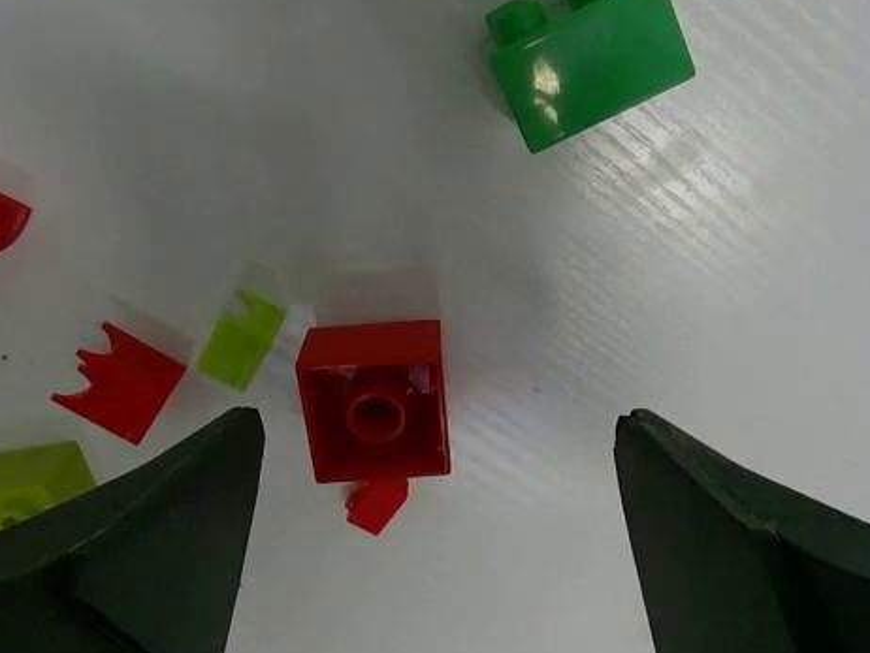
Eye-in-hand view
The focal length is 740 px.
In which direction, rightward or leftward from the camera, would a sideways sweep of the small red lego located at (132, 379) bring it into contact with the green brick located at (577, 61)?
A) leftward
B) rightward
B)
If you cropped rows off the bottom of the photo one at a time, which of the small red lego located at (132, 379) or the green brick located at (577, 61) would disappear first?
A) the green brick
B) the small red lego
B)
Turning the image 90 degrees counterclockwise, in which half would the green brick located at (577, 61) land, top or bottom?
A) top
B) bottom
A)
If a spotlight crossed the photo starting at the right edge, would it light the small red lego located at (132, 379) before or after lighting the centre?
A) before
B) after
B)
